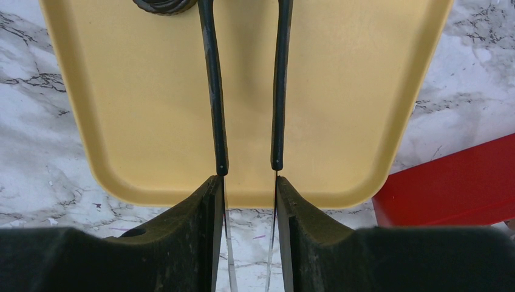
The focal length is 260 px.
Q: For someone facing the lens head-on, which arm, right or left, would have to reach across their body to touch the tray at (129,52)?
a) left
b) right
A: a) left
Q: In an unaltered print of this photo, which half, right or left, should you tell a friend to check for the marble at (52,196)?
a) right
b) left
A: b) left
Q: In a top-bottom mirrored copy of this photo, which side shows the marble at (52,196), right or left?
a) left
b) right
A: a) left
Q: If the tray at (129,52) were dragged vertically to the bottom of the photo, would the bottom-left quarter contain it?
a) no
b) yes
A: b) yes
